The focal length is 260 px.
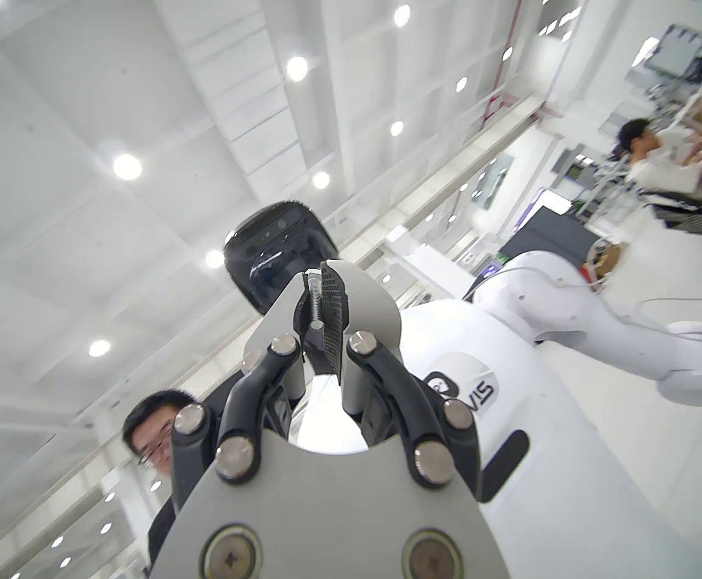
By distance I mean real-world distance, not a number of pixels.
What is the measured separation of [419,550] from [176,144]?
11.150 ft

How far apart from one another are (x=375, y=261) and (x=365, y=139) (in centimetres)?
205.7

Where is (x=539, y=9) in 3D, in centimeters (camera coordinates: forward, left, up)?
(393.4, -351.0, 468.4)

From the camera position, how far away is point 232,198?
3.31 m

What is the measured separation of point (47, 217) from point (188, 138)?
1514 mm

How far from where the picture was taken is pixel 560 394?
0.23 metres

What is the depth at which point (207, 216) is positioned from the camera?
3249 mm

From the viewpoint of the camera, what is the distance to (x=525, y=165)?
5.53 m

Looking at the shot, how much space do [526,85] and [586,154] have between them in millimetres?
1958

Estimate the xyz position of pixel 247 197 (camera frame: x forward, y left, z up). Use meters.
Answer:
(3.422, 1.181, 1.076)

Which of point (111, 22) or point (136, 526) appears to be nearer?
point (111, 22)

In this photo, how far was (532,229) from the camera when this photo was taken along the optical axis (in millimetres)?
3546

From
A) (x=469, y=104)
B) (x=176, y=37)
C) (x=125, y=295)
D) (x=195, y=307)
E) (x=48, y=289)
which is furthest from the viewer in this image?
(x=469, y=104)

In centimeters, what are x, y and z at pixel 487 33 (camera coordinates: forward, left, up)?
(413.2, -259.1, 424.8)

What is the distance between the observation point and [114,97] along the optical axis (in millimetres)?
2177

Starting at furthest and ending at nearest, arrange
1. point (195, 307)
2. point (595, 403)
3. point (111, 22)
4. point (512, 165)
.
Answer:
point (512, 165), point (195, 307), point (111, 22), point (595, 403)

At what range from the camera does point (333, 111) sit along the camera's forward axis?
3.34 meters

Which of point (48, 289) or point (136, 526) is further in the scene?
point (136, 526)

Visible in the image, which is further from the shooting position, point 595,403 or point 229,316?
point 229,316

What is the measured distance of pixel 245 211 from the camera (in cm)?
351.4

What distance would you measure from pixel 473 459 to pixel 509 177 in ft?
24.17

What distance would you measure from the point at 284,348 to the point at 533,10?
22.967 feet

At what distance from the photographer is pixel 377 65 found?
345.3 centimetres
